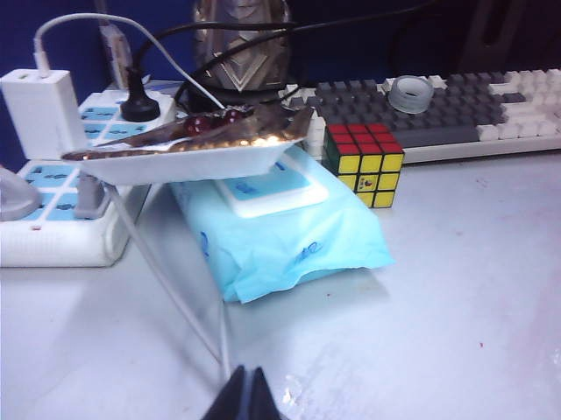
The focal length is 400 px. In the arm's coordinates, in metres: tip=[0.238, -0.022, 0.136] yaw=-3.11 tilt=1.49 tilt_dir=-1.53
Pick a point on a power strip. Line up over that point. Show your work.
Power strip: pixel (61, 201)
Going straight down, the gripper lands: below the image
Offset right in the image: about -0.161 m
Offset up in the image: about 0.190 m
Image right, in the arm's axes = (cos(yaw), sin(yaw)) = (cos(-3.11), sin(-3.11)) = (-1.000, -0.032)
Image up, in the arm's axes = (-sin(yaw), cos(yaw)) = (0.032, -1.000)
Move = offset right * image right + offset up * image up = -0.161 * (-1.000, -0.032) + 0.190 * (0.032, -1.000) = (0.167, -0.185) m
Goal = tip + move = (0.238, -0.022) + (0.167, -0.185) = (0.405, -0.207) m
Length of the move = sqrt(0.167^2 + (-0.185)^2) = 0.249 m
Already lined up (within 0.02 m)? 0.249 >= 0.02, so no
